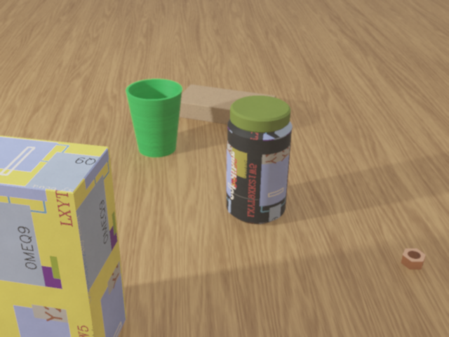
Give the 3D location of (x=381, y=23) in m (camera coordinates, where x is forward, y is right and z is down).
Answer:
(1.248, 0.341, -0.315)

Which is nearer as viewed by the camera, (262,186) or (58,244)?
(58,244)

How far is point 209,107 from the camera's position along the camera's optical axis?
802 mm

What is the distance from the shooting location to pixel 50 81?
3.083ft

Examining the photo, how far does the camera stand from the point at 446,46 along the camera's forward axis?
1.116 metres

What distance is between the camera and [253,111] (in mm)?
553

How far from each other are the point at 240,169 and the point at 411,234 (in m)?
0.190

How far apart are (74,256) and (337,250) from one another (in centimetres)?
28.5

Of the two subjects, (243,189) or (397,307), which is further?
(243,189)

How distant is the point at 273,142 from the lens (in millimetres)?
549

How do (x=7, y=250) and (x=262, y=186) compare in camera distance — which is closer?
(x=7, y=250)

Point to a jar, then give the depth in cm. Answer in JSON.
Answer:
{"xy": [258, 159], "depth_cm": 55.6}

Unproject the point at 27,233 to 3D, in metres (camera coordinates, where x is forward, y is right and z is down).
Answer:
(0.374, -0.129, 0.042)

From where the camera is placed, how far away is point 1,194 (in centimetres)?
36.1

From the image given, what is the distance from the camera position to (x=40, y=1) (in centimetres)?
137.2

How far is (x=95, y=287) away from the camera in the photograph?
0.403m

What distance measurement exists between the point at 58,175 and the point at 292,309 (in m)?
0.240

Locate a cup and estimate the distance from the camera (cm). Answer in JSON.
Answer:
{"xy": [155, 115], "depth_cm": 68.5}

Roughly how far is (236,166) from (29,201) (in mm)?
252
